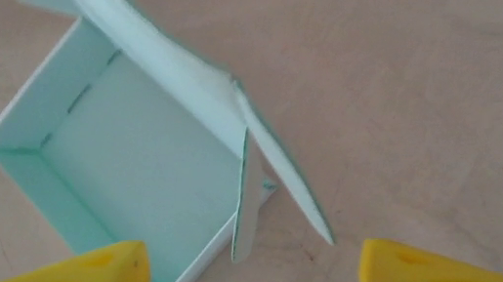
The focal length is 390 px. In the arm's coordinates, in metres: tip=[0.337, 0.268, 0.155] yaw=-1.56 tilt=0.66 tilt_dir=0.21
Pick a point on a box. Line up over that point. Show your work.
Box: at (145, 165)
Going straight down, the gripper lands at: (289, 218)
Gap right in the picture ≈ -0.095 m
Gap up in the picture ≈ 0.033 m
Picture right, in the arm's axes = (cos(yaw), sin(yaw)) = (cos(-1.56), sin(-1.56)) = (0.011, -1.000)
Picture up, in the arm's axes = (-sin(yaw), cos(yaw)) = (1.000, 0.011)
Move = gap right × picture right + gap up × picture up = -0.095 × (0.011, -1.000) + 0.033 × (1.000, 0.011) = (0.032, 0.095) m
Goal = tip + move = (0.337, 0.268) + (0.032, 0.095) = (0.369, 0.363) m
Length of the move = √(0.032² + 0.095²) = 0.100 m
Lined up to begin with (within 0.02 m)? 0.100 ≥ 0.02, so no
